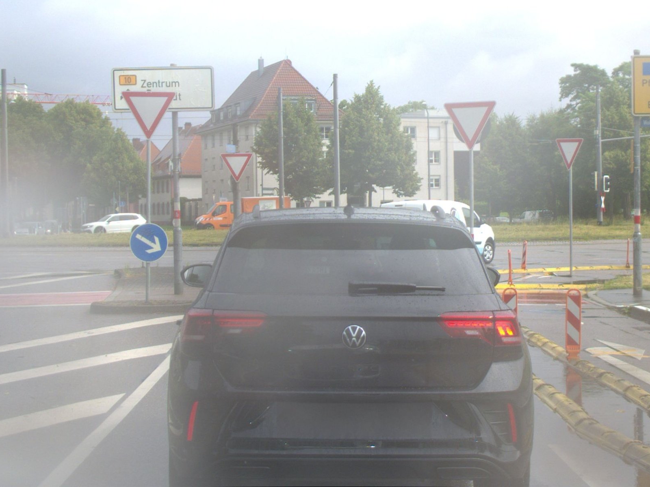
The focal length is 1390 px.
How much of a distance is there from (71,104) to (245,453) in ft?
64.6

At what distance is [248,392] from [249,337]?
0.81ft

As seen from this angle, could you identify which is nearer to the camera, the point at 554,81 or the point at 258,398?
the point at 258,398

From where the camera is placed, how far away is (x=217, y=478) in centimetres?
623

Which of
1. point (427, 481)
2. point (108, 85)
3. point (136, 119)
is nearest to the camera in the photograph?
point (427, 481)

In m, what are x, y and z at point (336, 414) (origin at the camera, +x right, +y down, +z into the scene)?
(0.05, 0.75, 6.14)

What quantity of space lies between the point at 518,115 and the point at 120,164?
7.83m

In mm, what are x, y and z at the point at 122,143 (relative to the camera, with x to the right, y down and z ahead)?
(-3092, -1509, 21238)

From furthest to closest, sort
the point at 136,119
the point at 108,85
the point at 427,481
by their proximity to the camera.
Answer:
1. the point at 108,85
2. the point at 136,119
3. the point at 427,481

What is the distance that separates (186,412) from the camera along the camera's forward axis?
20.5ft

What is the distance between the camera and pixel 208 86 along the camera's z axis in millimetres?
25404

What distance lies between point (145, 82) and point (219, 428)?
19531 mm

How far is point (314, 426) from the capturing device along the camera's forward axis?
6170mm

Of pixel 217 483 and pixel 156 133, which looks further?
pixel 156 133

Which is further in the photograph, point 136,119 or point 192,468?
point 136,119

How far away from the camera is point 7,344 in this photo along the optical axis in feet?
55.1

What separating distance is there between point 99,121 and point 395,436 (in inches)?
772

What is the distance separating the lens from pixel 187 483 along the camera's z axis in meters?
6.22

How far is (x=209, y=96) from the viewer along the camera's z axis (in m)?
25.4

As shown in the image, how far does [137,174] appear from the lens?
2117 centimetres

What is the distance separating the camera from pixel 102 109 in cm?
2516

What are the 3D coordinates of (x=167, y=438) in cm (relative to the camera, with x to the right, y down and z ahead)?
(-71, 87, 629)

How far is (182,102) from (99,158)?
4539mm
